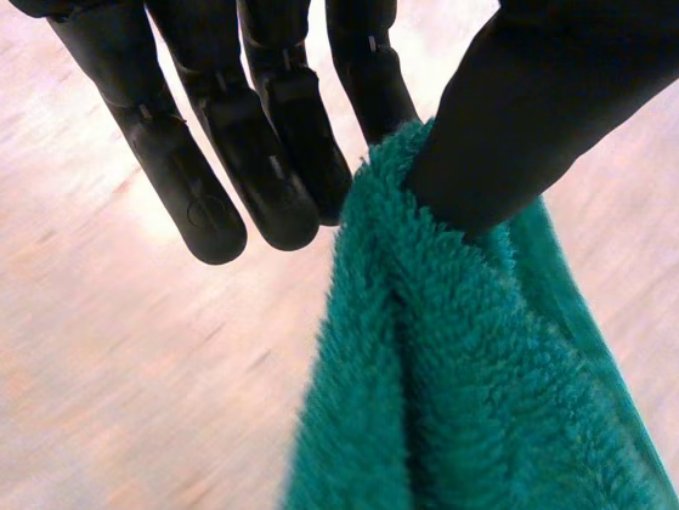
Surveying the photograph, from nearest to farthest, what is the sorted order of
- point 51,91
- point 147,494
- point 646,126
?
point 147,494, point 51,91, point 646,126

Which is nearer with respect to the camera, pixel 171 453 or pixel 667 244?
pixel 171 453

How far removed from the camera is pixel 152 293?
21.12 inches

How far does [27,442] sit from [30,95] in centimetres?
45.6

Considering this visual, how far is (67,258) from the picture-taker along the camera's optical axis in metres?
0.541

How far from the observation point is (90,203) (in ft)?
1.897

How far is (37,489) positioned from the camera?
0.432 metres

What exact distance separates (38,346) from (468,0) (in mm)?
904

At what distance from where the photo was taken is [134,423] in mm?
470

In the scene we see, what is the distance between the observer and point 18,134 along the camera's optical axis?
610mm

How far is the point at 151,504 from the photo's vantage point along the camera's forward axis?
43.9cm

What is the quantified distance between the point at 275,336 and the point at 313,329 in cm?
4.5

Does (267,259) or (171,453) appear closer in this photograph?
(171,453)

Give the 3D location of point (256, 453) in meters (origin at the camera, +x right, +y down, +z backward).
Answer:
(-0.082, 0.198, -0.474)

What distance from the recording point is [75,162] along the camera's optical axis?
0.603 metres

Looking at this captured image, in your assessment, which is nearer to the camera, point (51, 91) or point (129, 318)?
point (129, 318)

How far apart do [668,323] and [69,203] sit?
78.0 centimetres

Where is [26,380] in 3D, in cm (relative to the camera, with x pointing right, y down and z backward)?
(-31.2, 12.5, -47.4)

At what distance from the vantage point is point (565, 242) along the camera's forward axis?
26.13 inches

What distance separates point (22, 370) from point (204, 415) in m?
0.187

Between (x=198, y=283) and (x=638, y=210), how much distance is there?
0.646 meters

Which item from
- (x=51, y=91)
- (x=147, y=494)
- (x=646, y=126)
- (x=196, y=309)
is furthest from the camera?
(x=646, y=126)

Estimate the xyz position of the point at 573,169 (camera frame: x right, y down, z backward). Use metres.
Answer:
(0.365, -0.133, -0.736)
